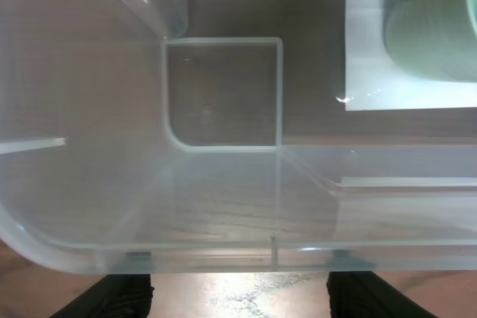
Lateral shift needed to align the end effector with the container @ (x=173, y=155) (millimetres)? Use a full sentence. The sideways correction needed to align the end effector with the container @ (x=173, y=155) is 39 mm left.
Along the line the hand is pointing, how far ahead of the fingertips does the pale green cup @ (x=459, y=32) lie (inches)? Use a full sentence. Counting only the direction the gripper points, the pale green cup @ (x=459, y=32) is ahead of the jaw tips by 2.1 in.
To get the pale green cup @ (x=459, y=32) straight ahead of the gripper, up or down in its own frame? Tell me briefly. Go up.
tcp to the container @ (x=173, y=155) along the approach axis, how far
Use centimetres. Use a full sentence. The forward distance from the fingertips along the gripper's axis to the container @ (x=173, y=155) is 11.0 cm.
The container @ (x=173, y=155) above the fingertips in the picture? Yes.
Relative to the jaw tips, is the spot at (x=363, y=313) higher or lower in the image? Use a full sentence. In the image, the spot at (x=363, y=313) appears lower than the jaw tips.
